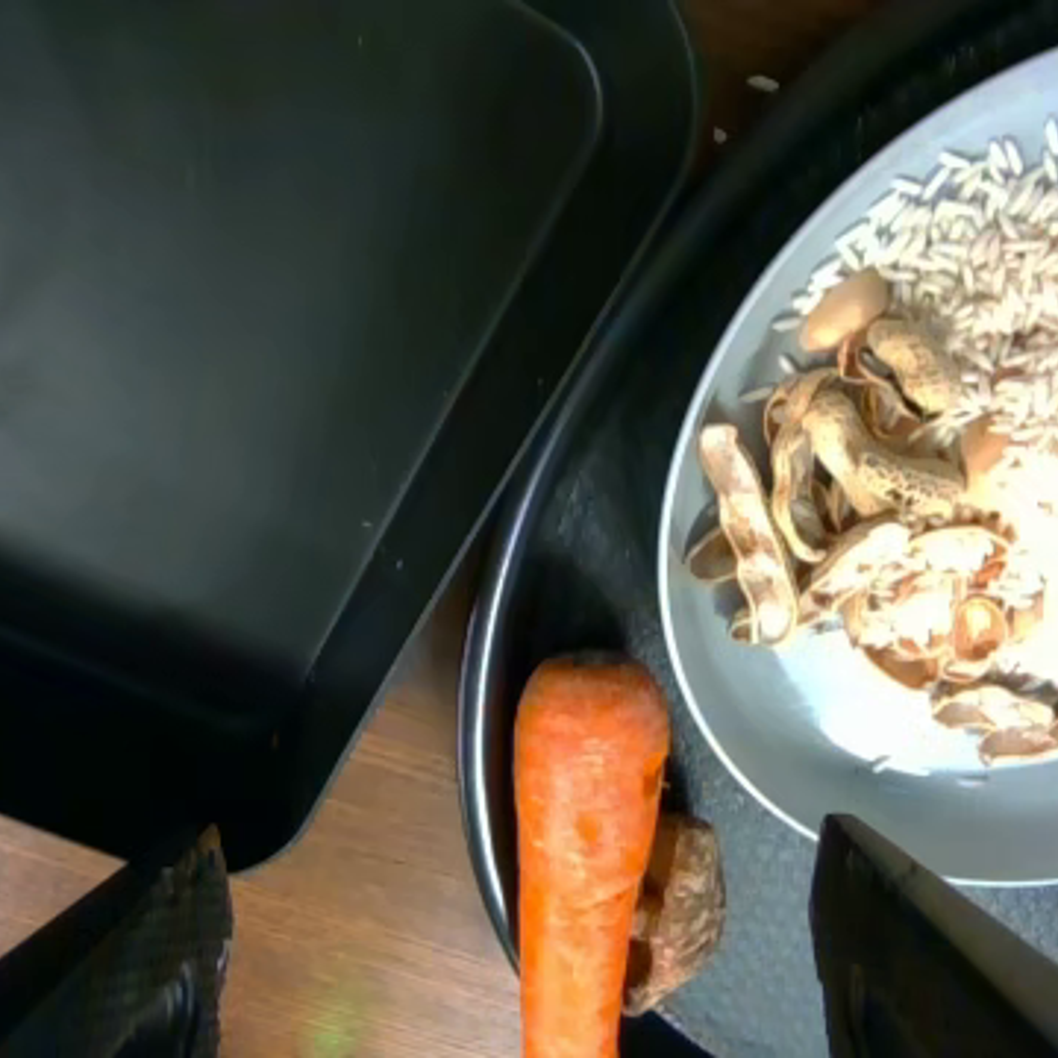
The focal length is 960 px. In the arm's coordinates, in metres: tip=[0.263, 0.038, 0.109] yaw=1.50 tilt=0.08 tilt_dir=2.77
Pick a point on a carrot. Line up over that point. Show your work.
Carrot: pixel (595, 718)
Spot straight below the gripper: (512, 513)
Error right in the picture ~ 0.017 m
Error up in the picture ~ -0.041 m
Picture right, in the arm's axes = (cos(yaw), sin(yaw)) = (cos(1.50), sin(1.50)) = (0.071, 0.997)
Picture up, in the arm's axes = (-sin(yaw), cos(yaw)) = (-0.997, 0.071)
Move = error right * picture right + error up * picture up = 0.017 * (0.071, 0.997) + (-0.041) * (-0.997, 0.071) = (0.042, 0.014) m
Goal = tip + move = (0.263, 0.038) + (0.042, 0.014) = (0.305, 0.052) m
Length of the move = sqrt(0.042**2 + 0.014**2) = 0.044 m
Lined up before the move (within 0.02 m)? 0.044 >= 0.02, so no
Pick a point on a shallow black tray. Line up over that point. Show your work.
Shallow black tray: pixel (98, 292)
Spot straight below the gripper: (512, 513)
Error right in the picture ~ -0.080 m
Error up in the picture ~ 0.040 m
Picture right, in the arm's axes = (cos(yaw), sin(yaw)) = (cos(1.50), sin(1.50)) = (0.071, 0.997)
Picture up, in the arm's axes = (-sin(yaw), cos(yaw)) = (-0.997, 0.071)
Move = error right * picture right + error up * picture up = -0.080 * (0.071, 0.997) + 0.040 * (-0.997, 0.071) = (-0.046, -0.077) m
Goal = tip + move = (0.263, 0.038) + (-0.046, -0.077) = (0.217, -0.039) m
Length of the move = sqrt((-0.046)**2 + (-0.077)**2) = 0.090 m
Lined up before the move (within 0.02 m)? 0.090 >= 0.02, so no
